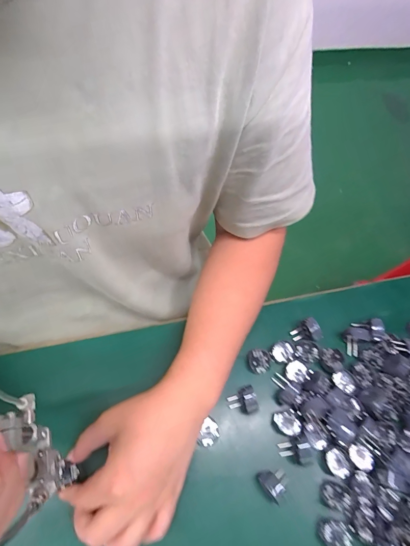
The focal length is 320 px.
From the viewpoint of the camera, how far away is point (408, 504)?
1.032 feet

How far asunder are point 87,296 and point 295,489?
0.293 m

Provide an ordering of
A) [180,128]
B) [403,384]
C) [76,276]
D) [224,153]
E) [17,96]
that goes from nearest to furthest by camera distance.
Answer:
[17,96]
[180,128]
[224,153]
[76,276]
[403,384]

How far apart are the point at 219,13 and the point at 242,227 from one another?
20.2 centimetres

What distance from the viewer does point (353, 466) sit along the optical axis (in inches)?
13.03

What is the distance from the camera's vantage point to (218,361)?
0.322m

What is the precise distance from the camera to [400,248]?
156.9 centimetres

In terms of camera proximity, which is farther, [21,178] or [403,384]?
[403,384]

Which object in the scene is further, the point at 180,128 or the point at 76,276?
the point at 76,276

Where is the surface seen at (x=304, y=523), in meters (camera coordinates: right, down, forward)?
(0.098, 0.246, 0.310)

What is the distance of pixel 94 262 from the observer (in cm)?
29.9

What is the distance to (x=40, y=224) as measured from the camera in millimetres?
234

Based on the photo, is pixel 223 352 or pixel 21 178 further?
pixel 223 352

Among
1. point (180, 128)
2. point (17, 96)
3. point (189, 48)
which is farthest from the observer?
point (180, 128)

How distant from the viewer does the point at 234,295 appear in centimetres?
35.9

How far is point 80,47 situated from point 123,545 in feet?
1.197

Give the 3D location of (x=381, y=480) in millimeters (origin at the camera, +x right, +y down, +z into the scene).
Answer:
(177, 208, 318)

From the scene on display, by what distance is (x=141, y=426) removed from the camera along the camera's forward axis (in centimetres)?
28.0

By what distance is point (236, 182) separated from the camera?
31.2 cm

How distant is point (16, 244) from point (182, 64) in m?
0.185

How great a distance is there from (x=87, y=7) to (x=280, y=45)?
12.9 centimetres

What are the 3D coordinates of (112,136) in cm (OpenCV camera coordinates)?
(-6.2, -9.2, 21.3)

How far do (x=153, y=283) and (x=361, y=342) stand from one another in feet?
0.866
